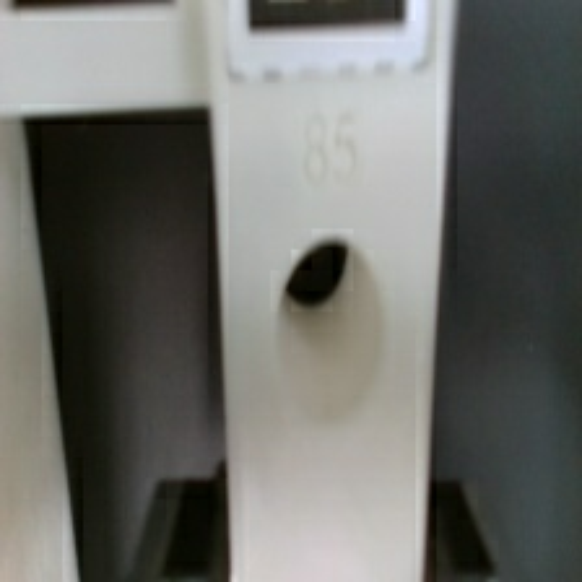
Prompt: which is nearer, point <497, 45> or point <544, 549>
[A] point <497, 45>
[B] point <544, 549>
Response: [A] point <497, 45>

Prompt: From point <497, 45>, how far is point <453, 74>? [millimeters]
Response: 9 mm

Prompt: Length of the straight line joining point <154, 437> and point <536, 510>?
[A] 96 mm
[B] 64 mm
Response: [A] 96 mm

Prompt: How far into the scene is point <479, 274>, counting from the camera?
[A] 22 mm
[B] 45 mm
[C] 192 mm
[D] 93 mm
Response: [D] 93 mm

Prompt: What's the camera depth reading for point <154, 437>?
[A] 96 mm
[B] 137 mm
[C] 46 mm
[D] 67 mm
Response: [A] 96 mm

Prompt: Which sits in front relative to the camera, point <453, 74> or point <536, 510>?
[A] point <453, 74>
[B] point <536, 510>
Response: [A] point <453, 74>

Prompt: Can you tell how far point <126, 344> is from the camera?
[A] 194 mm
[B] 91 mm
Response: [B] 91 mm

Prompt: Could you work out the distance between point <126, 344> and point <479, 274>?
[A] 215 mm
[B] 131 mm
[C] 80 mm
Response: [C] 80 mm

